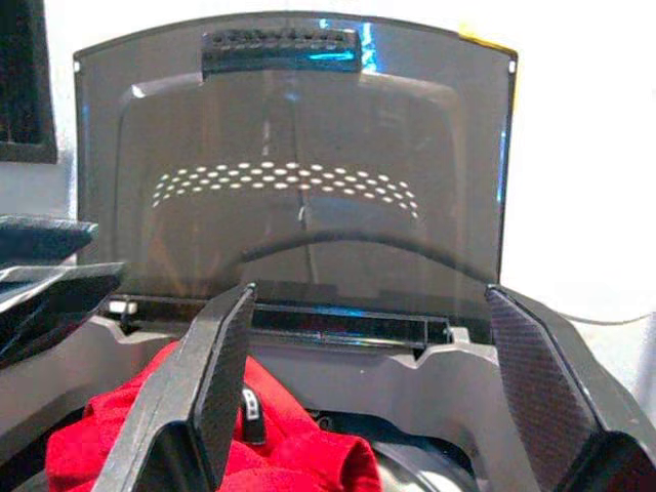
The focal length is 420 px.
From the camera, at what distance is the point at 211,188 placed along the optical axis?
41.9 centimetres

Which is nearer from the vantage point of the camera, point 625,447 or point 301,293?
point 625,447

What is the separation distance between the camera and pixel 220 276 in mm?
434

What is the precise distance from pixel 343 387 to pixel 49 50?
0.61 m

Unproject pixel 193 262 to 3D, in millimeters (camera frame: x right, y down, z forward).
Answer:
(-141, 24, 435)

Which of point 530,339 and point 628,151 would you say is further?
point 628,151

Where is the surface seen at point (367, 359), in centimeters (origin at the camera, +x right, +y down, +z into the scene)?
(3.7, 11.2, 39.1)

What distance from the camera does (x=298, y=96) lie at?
0.39 metres

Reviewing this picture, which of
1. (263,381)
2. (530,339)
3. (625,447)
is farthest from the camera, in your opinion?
(263,381)

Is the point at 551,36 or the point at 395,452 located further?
the point at 551,36

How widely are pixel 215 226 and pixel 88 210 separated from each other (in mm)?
140

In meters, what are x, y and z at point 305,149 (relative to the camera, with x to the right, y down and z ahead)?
(-0.021, -0.087, 0.398)

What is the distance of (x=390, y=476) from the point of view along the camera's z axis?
0.37 m

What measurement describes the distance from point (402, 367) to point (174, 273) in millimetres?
251

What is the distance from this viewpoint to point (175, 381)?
0.07 m

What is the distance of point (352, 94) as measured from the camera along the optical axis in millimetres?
383

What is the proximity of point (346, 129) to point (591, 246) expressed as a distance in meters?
0.36

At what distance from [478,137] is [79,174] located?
40.4 centimetres

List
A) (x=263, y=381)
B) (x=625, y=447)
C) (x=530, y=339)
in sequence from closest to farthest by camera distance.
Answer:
(x=625, y=447) → (x=530, y=339) → (x=263, y=381)

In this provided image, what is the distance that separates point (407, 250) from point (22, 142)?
55.7 cm

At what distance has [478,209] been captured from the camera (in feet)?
1.27

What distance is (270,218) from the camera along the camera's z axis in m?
0.42

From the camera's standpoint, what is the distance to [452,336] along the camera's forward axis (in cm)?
39.3
